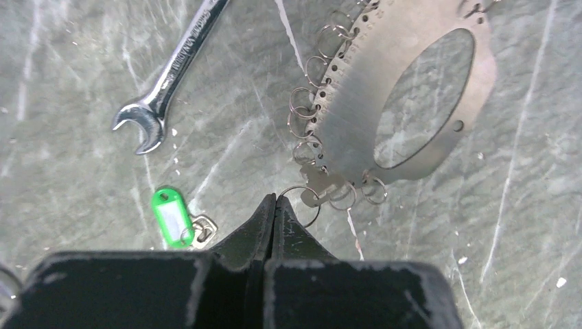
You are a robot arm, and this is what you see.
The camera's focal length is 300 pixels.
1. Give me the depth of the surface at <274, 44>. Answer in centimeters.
20.1 centimeters
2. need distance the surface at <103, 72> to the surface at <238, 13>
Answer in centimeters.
9.9 centimeters
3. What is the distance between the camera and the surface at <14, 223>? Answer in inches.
8.6 inches
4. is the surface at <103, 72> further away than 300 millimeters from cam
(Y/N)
N
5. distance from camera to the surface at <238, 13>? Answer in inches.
7.7 inches
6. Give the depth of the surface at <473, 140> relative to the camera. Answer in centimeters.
23.2 centimeters
